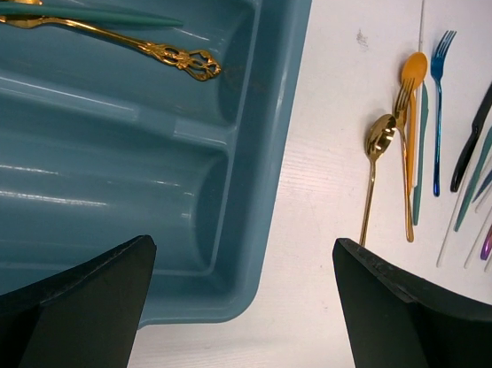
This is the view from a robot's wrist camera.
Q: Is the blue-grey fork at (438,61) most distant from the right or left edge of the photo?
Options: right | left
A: left
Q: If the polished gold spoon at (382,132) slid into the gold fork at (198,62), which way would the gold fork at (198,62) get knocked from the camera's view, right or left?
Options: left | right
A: left
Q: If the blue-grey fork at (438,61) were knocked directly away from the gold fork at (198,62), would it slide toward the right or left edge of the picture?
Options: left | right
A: right
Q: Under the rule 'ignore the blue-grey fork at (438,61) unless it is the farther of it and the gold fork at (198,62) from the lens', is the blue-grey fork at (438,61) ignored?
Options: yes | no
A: no
